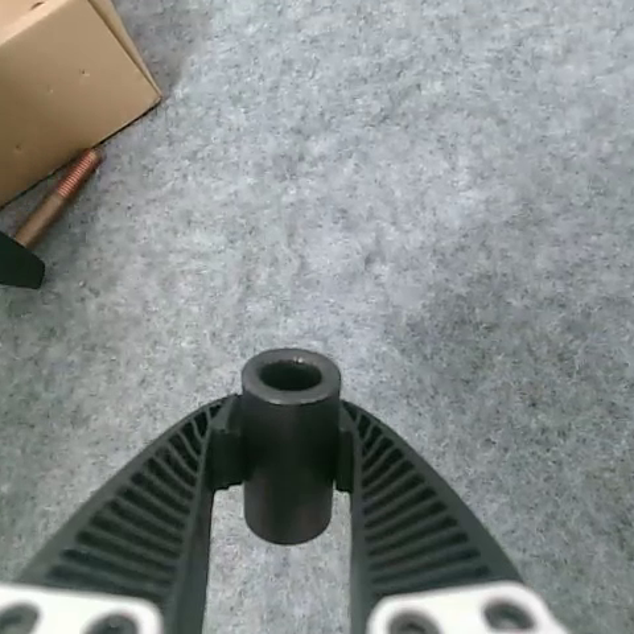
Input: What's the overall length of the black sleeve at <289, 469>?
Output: Approximately 4.2 cm
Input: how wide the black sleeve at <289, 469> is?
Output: Approximately 2.6 cm
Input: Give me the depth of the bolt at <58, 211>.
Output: Approximately 28.2 cm
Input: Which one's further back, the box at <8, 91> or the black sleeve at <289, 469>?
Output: The box
